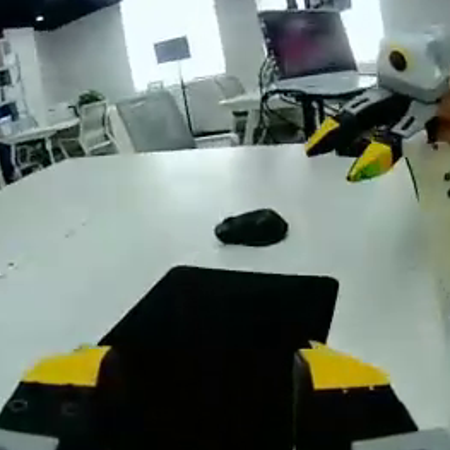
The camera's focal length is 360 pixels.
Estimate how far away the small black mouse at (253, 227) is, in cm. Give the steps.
Actual span ≈ 9.8 cm
Edges: (216, 227), (288, 227)
Span in pixels = 288 - 216 = 72 px
Depth = focal length * actual span / span in pixels = 360 * 9.8 / 72 = 49.0 cm
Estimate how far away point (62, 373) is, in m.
0.09
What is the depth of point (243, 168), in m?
0.83
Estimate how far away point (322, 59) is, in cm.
106.5
